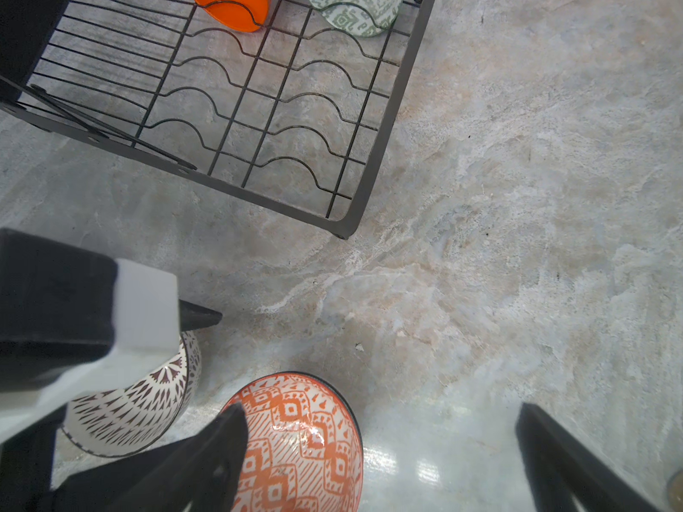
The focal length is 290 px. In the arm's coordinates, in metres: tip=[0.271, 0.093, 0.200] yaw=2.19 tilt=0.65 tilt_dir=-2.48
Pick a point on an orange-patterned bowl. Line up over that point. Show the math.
Orange-patterned bowl: pixel (300, 473)
Going straight down, the gripper lands at: (387, 348)
Error right in the picture: about -0.053 m
Error up in the picture: about -0.059 m
Picture right, in the arm's axes = (cos(yaw), sin(yaw)) = (cos(2.19), sin(2.19)) = (-0.580, 0.814)
Picture up, in the arm's axes = (-sin(yaw), cos(yaw)) = (-0.814, -0.580)
Move = error right * picture right + error up * picture up = -0.053 * (-0.580, 0.814) + (-0.059) * (-0.814, -0.580) = (0.079, -0.009) m
New position = tip + move = (0.271, 0.093) + (0.079, -0.009) = (0.350, 0.084) m
Length of the move = sqrt(0.079^2 + (-0.009)^2) = 0.080 m
Lined up already (within 0.02 m)? 0.080 >= 0.02, so no
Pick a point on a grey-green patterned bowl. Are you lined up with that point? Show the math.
Grey-green patterned bowl: pixel (349, 18)
Going straight down, the gripper lands at: (387, 348)
Error right in the picture: about -0.037 m
Error up in the picture: about 0.329 m
Picture right, in the arm's axes = (cos(yaw), sin(yaw)) = (cos(2.19), sin(2.19)) = (-0.580, 0.814)
Picture up, in the arm's axes = (-sin(yaw), cos(yaw)) = (-0.814, -0.580)
Move = error right * picture right + error up * picture up = -0.037 * (-0.580, 0.814) + 0.329 * (-0.814, -0.580) = (-0.246, -0.221) m
New position = tip + move = (0.271, 0.093) + (-0.246, -0.221) = (0.025, -0.128) m
Length of the move = sqrt((-0.246)^2 + (-0.221)^2) = 0.331 m
Lined up (within 0.02 m)? 0.331 >= 0.02, so no
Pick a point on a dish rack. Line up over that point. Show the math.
Dish rack: pixel (264, 114)
Going straight down, the gripper lands at: (387, 348)
Error right in the picture: about -0.133 m
Error up in the picture: about 0.235 m
Picture right, in the arm's axes = (cos(yaw), sin(yaw)) = (cos(2.19), sin(2.19)) = (-0.580, 0.814)
Picture up, in the arm's axes = (-sin(yaw), cos(yaw)) = (-0.814, -0.580)
Move = error right * picture right + error up * picture up = -0.133 * (-0.580, 0.814) + 0.235 * (-0.814, -0.580) = (-0.114, -0.245) m
New position = tip + move = (0.271, 0.093) + (-0.114, -0.245) = (0.157, -0.152) m
Length of the move = sqrt((-0.114)^2 + (-0.245)^2) = 0.270 m
Lined up already (within 0.02 m)? 0.270 >= 0.02, so no
